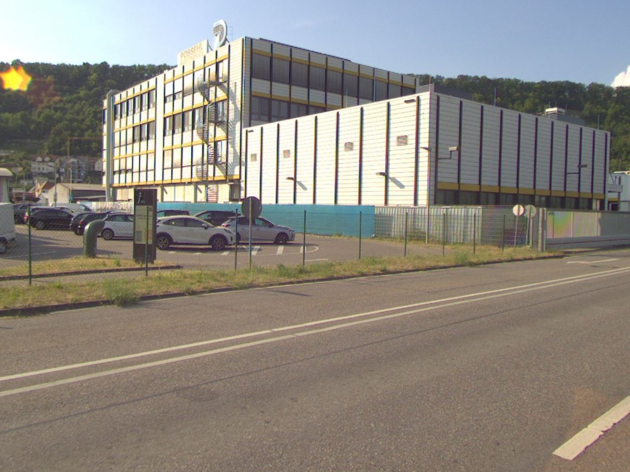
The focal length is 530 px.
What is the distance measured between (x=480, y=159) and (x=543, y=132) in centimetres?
881

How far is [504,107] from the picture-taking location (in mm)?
40604

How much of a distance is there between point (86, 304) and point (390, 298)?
5394 mm

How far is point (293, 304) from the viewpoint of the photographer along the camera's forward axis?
9.18m

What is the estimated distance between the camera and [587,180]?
1952 inches

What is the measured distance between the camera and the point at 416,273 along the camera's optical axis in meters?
14.9

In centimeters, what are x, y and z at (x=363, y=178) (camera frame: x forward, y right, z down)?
(3963, 339, -406)

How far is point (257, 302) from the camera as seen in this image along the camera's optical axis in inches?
368

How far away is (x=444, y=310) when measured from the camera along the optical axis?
29.8 ft

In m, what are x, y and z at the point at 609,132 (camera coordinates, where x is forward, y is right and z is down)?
(52.03, 26.34, -9.04)

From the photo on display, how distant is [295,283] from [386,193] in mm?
26799

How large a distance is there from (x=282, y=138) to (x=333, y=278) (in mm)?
34920

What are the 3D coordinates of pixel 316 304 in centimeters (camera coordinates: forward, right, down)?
(931, 1, 113)

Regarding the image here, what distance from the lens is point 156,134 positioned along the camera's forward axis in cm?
6609

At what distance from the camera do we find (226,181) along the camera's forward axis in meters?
54.4

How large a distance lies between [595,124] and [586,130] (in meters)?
1.68

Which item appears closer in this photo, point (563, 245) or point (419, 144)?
point (563, 245)

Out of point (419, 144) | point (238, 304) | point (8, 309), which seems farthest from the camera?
point (419, 144)

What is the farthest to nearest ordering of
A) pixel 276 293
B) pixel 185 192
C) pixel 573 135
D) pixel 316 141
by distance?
pixel 185 192
pixel 573 135
pixel 316 141
pixel 276 293

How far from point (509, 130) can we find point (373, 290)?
3381cm

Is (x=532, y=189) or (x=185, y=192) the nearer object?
(x=532, y=189)

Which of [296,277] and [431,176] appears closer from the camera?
[296,277]

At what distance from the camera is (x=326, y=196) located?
42.7 m
